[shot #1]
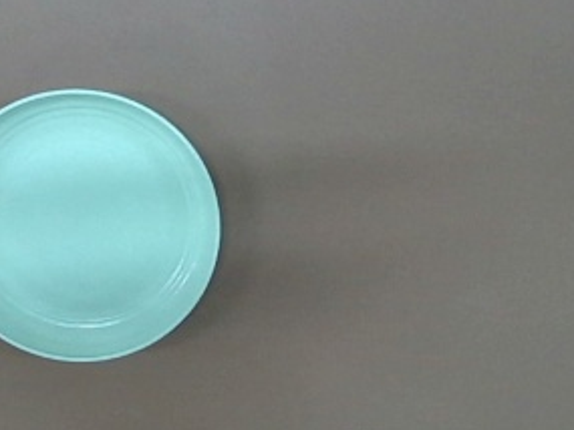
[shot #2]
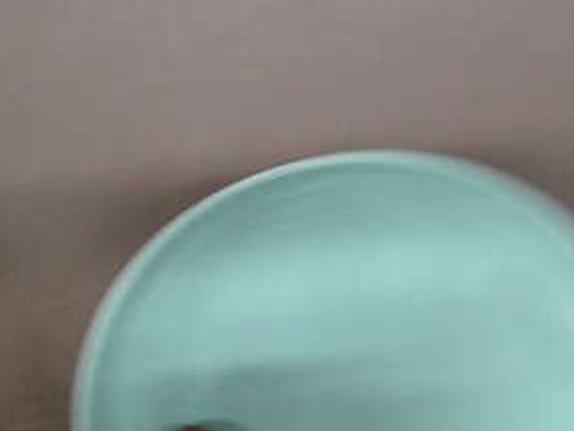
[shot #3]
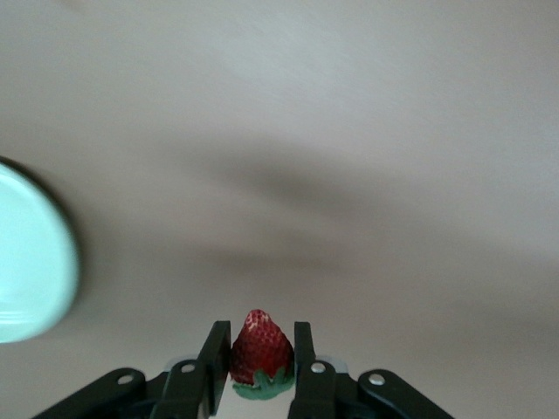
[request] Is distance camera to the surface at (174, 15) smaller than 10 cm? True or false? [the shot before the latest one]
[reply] false
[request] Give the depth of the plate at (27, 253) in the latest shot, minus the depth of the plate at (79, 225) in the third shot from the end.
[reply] -21.5 cm
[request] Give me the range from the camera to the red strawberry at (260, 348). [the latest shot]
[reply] 14.9 cm
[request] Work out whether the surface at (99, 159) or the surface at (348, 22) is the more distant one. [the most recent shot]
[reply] the surface at (99, 159)
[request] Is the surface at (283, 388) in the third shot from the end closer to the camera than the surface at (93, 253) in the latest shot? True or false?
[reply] false
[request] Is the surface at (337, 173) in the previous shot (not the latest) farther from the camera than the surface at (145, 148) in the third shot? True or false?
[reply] false
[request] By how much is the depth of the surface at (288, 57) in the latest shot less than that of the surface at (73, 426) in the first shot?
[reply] 31.8 cm
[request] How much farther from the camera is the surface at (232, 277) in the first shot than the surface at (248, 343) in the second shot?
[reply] 29.9 cm
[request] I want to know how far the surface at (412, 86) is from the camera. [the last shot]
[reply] 28.0 cm
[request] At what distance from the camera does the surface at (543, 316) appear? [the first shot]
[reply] 62.1 cm
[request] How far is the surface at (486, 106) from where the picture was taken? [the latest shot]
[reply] 28.2 cm
